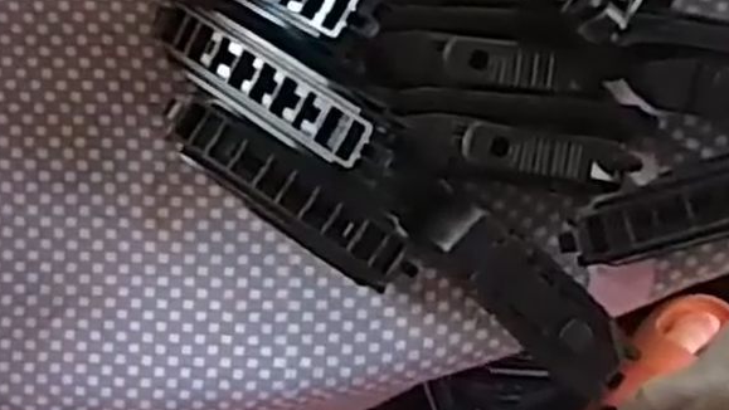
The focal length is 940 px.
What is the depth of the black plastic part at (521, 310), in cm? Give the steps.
Edge pixels: (443, 217), (612, 383)
Actual span ≈ 6.4 cm
Apparent span = √((612 - 443)² + (383 - 217)²) = 237 px
Depth = focal length · actual span / apparent span = 940 · 6.4 / 237 = 25.4 cm
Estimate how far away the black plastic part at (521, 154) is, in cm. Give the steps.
Edge pixels: (402, 131), (638, 168)
Actual span ≈ 6.5 cm
Apparent span = √((638 - 402)² + (168 - 131)²) = 239 px
Depth = focal length · actual span / apparent span = 940 · 6.5 / 239 = 25.6 cm
